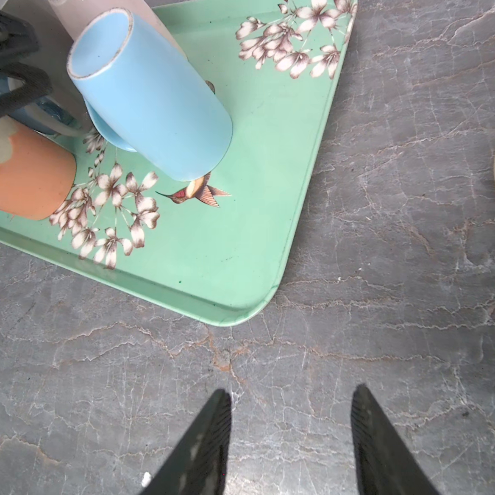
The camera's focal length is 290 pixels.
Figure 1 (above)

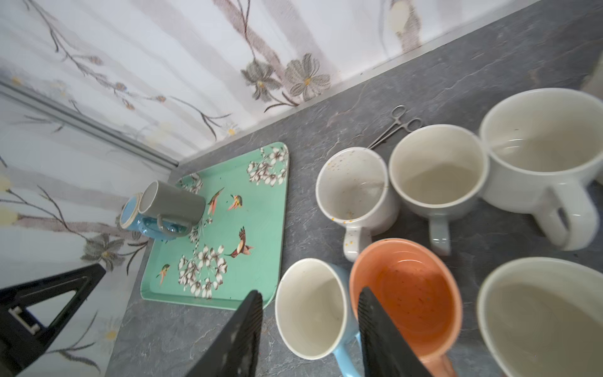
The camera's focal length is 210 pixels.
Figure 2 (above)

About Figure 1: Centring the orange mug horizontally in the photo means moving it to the right.
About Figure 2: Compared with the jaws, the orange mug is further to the right in the image.
